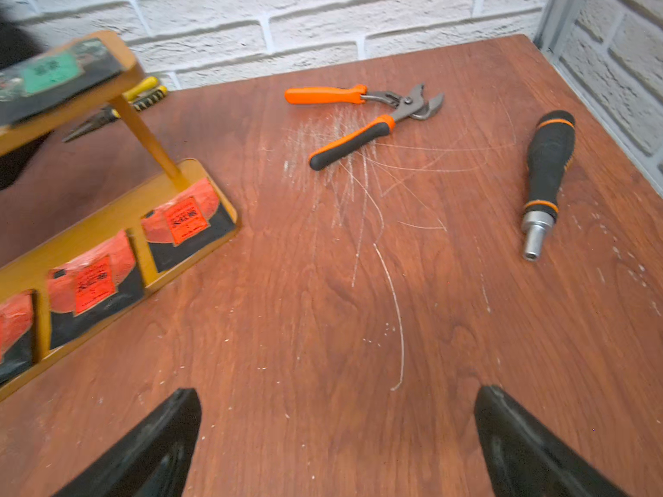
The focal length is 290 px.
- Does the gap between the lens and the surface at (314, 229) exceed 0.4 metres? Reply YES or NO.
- NO.
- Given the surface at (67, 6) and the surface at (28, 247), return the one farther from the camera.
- The surface at (67, 6).
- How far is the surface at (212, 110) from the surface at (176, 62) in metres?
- About 0.131 metres.
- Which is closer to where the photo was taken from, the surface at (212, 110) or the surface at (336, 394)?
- The surface at (336, 394).
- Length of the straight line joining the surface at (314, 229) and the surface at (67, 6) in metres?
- About 0.493 metres.
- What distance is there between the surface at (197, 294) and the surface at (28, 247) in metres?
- About 0.221 metres.
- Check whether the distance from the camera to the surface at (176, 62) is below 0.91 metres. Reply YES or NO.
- YES.
